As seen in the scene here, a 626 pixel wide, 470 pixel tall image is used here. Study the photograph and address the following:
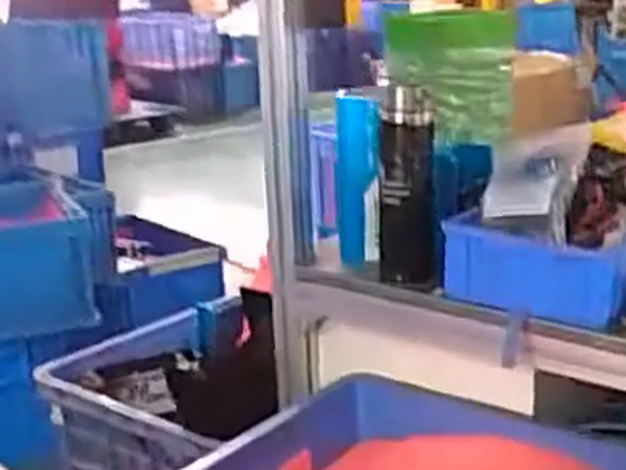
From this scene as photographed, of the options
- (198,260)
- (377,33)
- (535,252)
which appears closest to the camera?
(535,252)

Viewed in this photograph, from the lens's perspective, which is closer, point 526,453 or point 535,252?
point 535,252

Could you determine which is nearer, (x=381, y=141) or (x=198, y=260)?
(x=381, y=141)

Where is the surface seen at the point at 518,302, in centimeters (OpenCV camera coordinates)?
(22.3, 7.3, 101.9)

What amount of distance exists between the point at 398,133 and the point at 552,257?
9.18 inches

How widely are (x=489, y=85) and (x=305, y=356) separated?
1.426 feet

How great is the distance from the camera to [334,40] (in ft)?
3.909

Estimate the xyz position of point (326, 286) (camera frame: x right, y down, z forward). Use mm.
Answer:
(18, 64, 1183)

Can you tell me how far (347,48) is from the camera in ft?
3.907

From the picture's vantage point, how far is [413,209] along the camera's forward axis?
3.685ft

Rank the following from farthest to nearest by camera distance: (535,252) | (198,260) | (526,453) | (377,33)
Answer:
(198,260), (377,33), (526,453), (535,252)

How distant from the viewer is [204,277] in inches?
114.06

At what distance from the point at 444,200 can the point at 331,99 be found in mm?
197

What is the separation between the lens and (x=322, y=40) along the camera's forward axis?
1191 mm

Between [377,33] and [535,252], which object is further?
[377,33]

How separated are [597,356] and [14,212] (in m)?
1.582

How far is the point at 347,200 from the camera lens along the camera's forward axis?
1.241 m

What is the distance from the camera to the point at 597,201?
103.1 centimetres

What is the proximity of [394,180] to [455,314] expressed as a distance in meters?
0.174

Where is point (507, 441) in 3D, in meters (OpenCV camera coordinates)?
(0.227, 0.243, 1.091)

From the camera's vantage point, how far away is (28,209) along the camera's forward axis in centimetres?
221.6

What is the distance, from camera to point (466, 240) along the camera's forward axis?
1.008 m

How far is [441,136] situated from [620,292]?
0.323 m
